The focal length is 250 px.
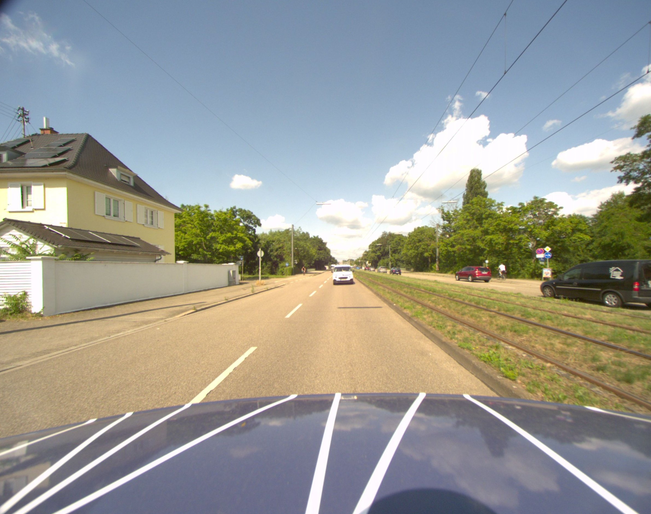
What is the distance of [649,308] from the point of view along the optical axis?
7.27 metres

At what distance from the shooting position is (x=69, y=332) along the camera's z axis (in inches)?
288

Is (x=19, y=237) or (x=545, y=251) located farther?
(x=545, y=251)

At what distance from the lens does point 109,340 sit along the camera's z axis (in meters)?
6.53

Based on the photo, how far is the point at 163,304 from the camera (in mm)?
12042

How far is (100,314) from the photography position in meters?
9.86

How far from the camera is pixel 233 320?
8.39 meters

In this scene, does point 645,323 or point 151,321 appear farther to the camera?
point 151,321

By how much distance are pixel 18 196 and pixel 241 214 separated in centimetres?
3663

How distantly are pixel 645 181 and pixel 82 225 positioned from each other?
49486 millimetres

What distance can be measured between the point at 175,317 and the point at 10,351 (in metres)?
3.75

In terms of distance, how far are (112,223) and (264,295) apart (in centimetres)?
1149

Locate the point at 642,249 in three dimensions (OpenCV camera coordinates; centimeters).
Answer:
(2837, -64, 2076)

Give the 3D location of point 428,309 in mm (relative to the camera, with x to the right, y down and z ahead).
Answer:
(3323, 1693, 7690)

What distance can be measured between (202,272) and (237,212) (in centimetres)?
3817

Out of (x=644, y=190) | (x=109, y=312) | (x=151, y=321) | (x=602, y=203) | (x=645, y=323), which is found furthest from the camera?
(x=602, y=203)

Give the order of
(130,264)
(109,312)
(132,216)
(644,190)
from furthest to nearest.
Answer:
(644,190), (132,216), (130,264), (109,312)

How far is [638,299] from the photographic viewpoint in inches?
298

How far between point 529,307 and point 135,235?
2423cm

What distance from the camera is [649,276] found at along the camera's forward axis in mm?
7416

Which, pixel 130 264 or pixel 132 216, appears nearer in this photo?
pixel 130 264

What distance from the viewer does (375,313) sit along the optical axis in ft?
27.5

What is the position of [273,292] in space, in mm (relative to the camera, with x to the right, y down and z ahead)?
(-3604, 2580, 18035)
